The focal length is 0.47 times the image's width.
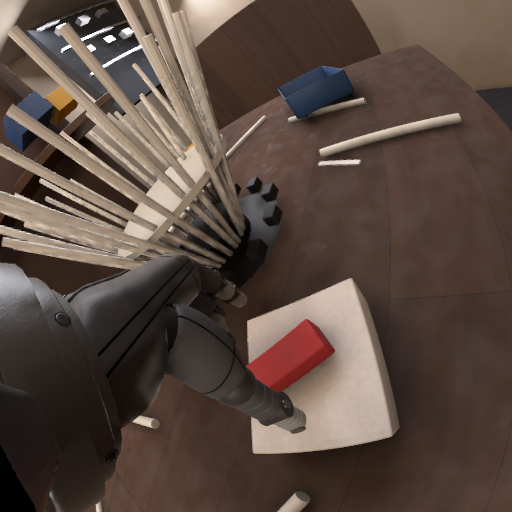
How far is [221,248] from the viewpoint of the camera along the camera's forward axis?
14.72 inches

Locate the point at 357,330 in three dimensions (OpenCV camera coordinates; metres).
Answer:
(0.081, 0.060, 0.175)

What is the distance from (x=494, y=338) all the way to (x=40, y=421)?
27.4 cm

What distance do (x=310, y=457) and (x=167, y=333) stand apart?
0.225m

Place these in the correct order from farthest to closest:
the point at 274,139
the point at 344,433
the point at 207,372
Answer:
the point at 274,139 → the point at 344,433 → the point at 207,372

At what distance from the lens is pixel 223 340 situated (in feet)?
0.262

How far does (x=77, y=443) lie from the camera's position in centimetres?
2.2

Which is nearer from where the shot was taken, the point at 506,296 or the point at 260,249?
the point at 506,296

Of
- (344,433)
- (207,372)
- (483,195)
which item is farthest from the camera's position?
(483,195)

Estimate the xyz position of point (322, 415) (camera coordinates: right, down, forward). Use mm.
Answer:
(51, 122, 152)

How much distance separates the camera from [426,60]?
40.0cm

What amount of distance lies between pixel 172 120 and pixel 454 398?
108.30 inches

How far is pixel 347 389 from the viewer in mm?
153

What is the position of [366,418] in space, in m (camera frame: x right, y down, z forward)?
(0.079, 0.115, 0.131)

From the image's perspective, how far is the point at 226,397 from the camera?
8.0 cm

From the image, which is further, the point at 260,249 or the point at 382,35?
the point at 382,35

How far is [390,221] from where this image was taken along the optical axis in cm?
27.2

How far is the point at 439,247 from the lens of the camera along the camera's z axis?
21.3 cm

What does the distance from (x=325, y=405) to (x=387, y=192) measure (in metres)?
0.282

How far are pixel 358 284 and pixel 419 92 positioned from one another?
0.472m

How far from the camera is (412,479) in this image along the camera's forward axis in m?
0.110

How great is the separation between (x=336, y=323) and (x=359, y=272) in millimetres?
101

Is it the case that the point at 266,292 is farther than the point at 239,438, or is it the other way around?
the point at 266,292
